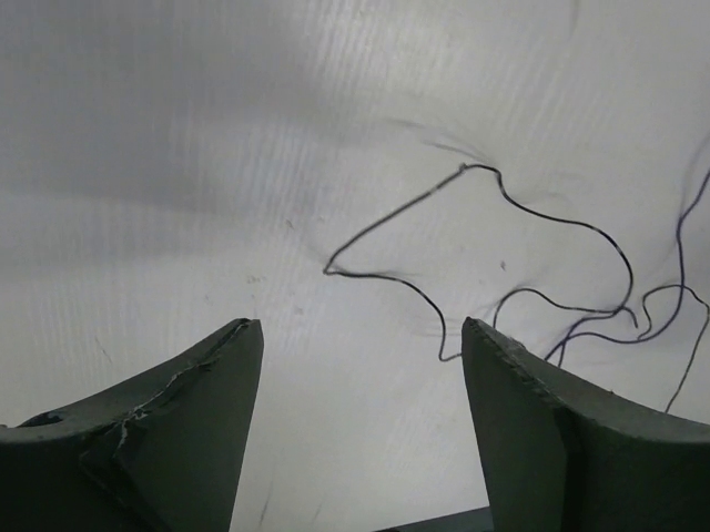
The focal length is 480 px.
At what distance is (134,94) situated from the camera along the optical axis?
152 millimetres

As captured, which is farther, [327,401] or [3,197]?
[327,401]

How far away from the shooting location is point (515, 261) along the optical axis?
249mm

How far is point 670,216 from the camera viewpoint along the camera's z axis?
0.870 ft

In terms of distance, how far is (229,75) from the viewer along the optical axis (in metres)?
0.156

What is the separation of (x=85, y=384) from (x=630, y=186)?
28.1 centimetres

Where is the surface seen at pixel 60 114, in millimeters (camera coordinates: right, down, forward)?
(-91, -47, 149)

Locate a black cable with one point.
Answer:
(394, 213)

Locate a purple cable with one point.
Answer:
(680, 227)

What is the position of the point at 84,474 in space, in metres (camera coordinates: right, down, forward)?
(-0.032, 0.025, 0.057)

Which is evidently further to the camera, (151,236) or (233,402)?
(151,236)

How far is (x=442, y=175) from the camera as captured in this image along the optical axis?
0.669ft

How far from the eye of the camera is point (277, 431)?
0.280m

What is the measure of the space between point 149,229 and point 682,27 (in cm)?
23.0

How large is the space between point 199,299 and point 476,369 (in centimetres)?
12.7

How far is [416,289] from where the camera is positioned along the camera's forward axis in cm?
24.0

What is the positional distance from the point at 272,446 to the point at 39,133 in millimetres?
209

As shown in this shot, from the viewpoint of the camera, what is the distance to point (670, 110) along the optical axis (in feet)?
0.715

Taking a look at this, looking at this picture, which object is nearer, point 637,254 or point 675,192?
point 675,192
